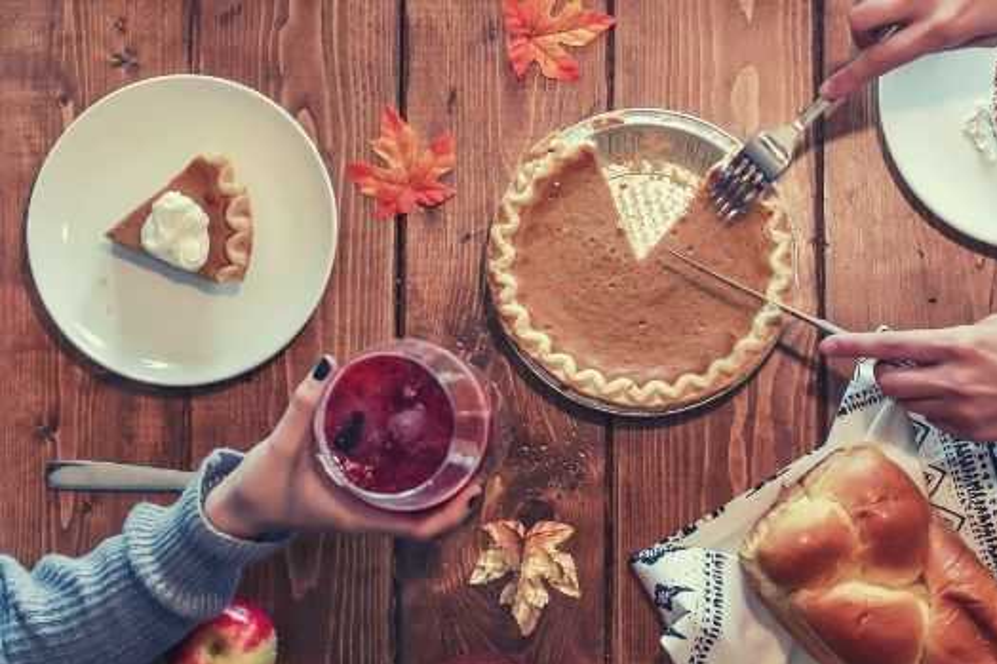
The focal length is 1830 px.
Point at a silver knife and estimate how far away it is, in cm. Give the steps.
Pixel: (760, 295)
Edges: (663, 248), (847, 332)
Apparent span = √((847 − 663)² + (332 − 248)²) = 202 px
True span ≈ 15.5 cm
Distance from the camera = focal length × true span / apparent span = 1830 × 15.5 / 202 = 140.4 cm
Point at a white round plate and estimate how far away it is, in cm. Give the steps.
Pixel: (153, 292)
Edges: (96, 360), (263, 97)
Apparent span = √((263 − 96)² + (360 − 97)²) = 312 px
True span ≈ 24.3 cm
Distance from the camera = focal length × true span / apparent span = 1830 × 24.3 / 312 = 142.5 cm
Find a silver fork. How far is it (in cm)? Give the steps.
Pixel: (765, 156)
Edges: (714, 206), (899, 27)
Apparent span = √((899 − 714)² + (206 − 27)²) = 257 px
True span ≈ 19.9 cm
Distance from the camera = focal length × true span / apparent span = 1830 × 19.9 / 257 = 141.7 cm
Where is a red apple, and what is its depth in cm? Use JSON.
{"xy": [227, 657], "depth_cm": 139.5}
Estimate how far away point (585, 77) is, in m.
1.453
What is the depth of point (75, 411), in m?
1.446
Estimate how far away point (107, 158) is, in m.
1.426
